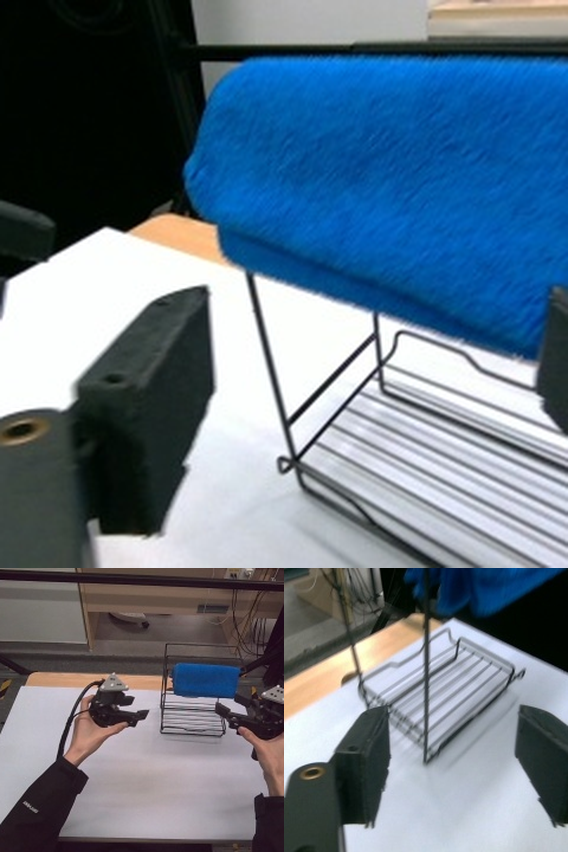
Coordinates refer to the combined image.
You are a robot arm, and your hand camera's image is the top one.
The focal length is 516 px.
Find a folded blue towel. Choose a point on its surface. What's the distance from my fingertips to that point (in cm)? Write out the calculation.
Where the fingertips would meet: pixel (370, 313), depth ≈ 11.2 cm
Folded blue towel: pixel (443, 178), depth ≈ 14.4 cm
Ahead = object depth - fingertip depth = 14.4 - 11.2 = 3.2 cm
Right of the fingertips ≈ 2.3 cm
Down from the fingertips ≈ -3.6 cm
Straight-line distance = √(ahead² + right² + down²) = √(3.2² + 2.3² + (-3.6)²) = 5.3 cm
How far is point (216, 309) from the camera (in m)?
0.545
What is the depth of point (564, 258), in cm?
12.6
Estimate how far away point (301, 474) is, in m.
0.365
